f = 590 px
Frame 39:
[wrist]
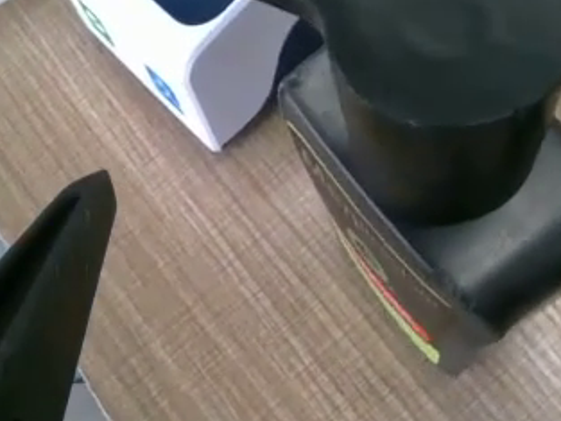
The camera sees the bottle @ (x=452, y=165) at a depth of eight centimetres.
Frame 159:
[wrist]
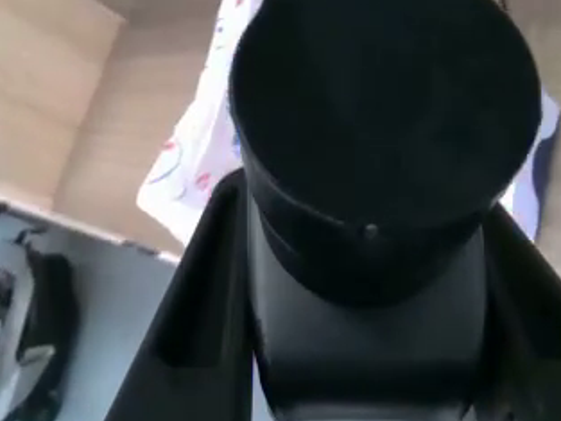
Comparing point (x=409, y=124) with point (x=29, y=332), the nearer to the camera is point (x=409, y=124).
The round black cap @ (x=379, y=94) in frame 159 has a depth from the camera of six centimetres.
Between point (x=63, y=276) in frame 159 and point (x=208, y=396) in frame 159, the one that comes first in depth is point (x=208, y=396) in frame 159.
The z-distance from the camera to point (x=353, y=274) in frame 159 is seven centimetres.
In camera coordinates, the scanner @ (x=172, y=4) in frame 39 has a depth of nineteen centimetres.
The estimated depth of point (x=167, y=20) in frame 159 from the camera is ninety centimetres.
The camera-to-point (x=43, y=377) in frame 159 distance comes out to two hundred seven centimetres.
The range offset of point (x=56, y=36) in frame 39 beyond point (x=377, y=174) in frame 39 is eighteen centimetres.
